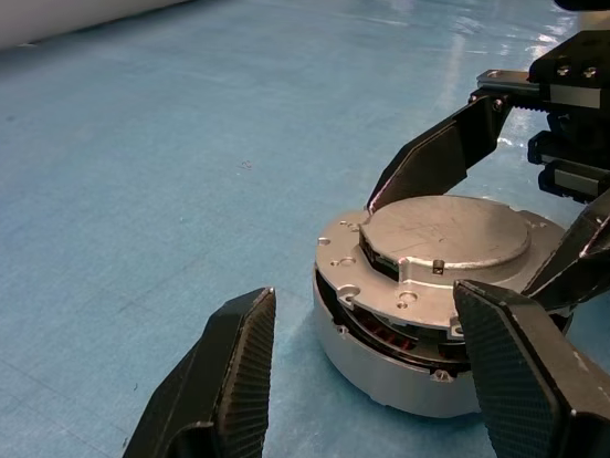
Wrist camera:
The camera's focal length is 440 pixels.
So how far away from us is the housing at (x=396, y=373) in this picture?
12.8 cm.
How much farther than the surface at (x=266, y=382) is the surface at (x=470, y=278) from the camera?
3.8 cm.
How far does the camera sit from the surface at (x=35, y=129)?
32.2 cm.
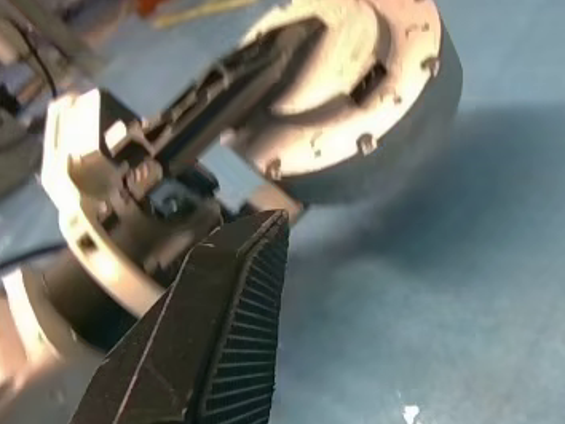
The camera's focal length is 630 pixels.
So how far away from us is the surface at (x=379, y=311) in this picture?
23.9 cm.
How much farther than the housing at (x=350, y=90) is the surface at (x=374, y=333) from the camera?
4.1 cm.
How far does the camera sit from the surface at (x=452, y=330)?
21.2 cm.
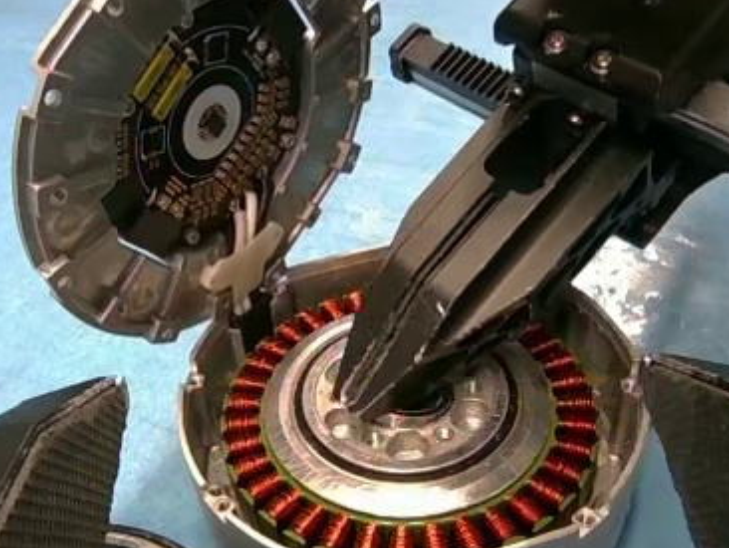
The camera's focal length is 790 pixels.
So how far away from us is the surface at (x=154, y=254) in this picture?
15.0 cm.
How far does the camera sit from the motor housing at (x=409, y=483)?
14.1 cm.
